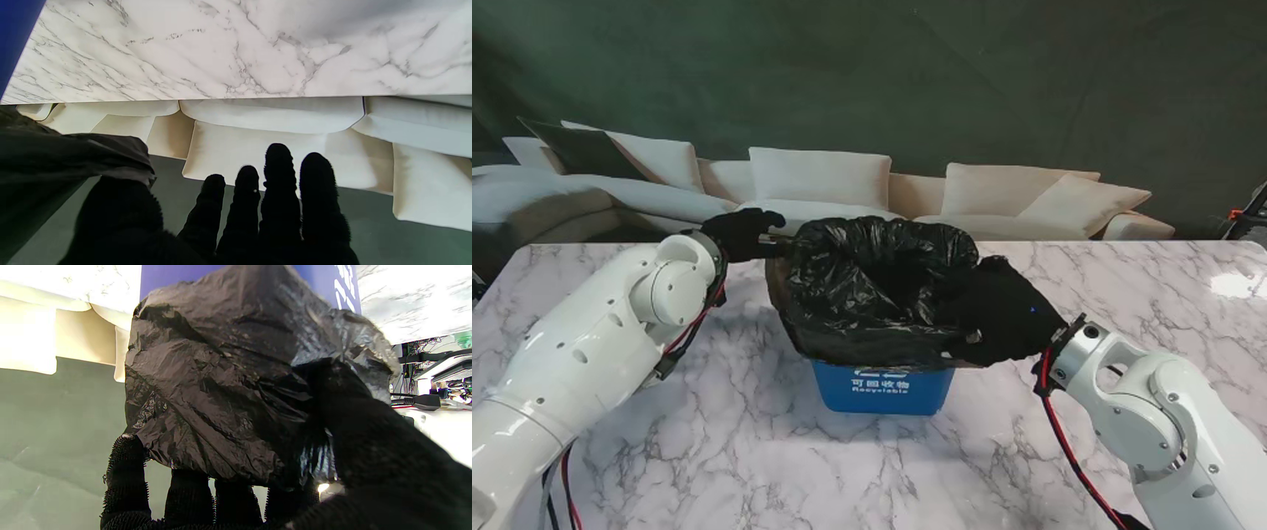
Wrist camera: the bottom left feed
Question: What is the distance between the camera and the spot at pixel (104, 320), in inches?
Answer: Roughly 20.2 inches

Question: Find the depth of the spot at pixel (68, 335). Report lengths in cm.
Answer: Roughly 45.0 centimetres

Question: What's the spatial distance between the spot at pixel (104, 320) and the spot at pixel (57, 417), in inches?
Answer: Roughly 10.3 inches

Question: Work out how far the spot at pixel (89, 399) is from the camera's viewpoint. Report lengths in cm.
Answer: Roughly 47.4 centimetres

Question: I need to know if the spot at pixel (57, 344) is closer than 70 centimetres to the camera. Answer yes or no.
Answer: Yes

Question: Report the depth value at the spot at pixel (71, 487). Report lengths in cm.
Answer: Roughly 43.4 centimetres

